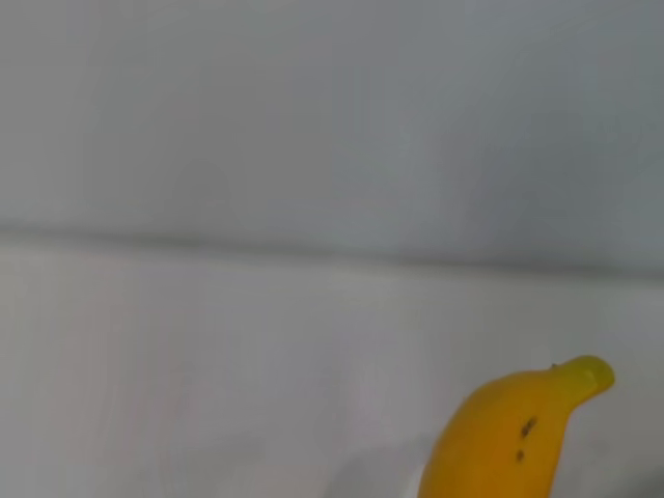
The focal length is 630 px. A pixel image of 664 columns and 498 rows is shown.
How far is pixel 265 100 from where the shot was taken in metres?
0.396

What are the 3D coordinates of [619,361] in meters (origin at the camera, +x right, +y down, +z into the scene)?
(0.194, 0.072, 0.420)

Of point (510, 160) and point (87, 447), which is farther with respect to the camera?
point (510, 160)

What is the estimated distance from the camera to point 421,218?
0.474 meters

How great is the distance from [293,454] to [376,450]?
4.6 cm

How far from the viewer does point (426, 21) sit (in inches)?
14.46

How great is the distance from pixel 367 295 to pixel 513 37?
183 millimetres

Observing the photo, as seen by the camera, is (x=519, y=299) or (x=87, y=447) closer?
(x=87, y=447)

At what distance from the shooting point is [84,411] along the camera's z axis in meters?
0.335

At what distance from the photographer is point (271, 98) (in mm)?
395

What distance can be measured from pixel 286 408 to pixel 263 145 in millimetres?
172

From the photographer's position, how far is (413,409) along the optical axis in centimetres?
36.8

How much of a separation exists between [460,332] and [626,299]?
0.461ft

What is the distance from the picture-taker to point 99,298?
388 millimetres

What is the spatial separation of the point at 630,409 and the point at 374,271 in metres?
0.182

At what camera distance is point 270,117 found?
40.5 cm

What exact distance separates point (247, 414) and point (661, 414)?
25.5 cm

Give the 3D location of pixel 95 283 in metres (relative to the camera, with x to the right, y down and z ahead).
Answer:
(-0.142, 0.020, 0.395)

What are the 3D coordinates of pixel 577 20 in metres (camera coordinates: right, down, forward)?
(0.148, -0.136, 0.375)

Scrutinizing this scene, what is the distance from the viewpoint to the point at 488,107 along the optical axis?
411 mm
